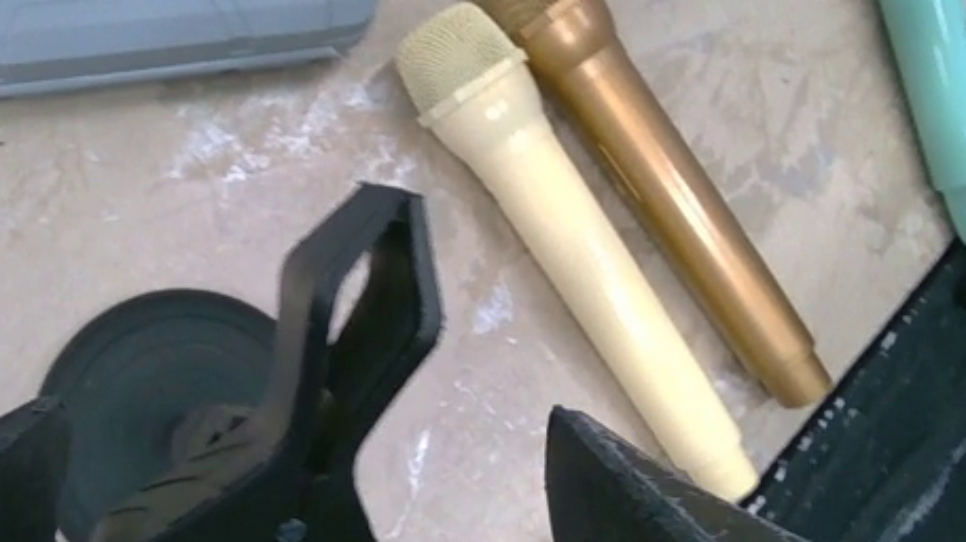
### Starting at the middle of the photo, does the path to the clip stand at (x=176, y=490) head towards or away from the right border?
away from

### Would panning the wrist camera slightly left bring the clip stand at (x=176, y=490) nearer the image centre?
yes

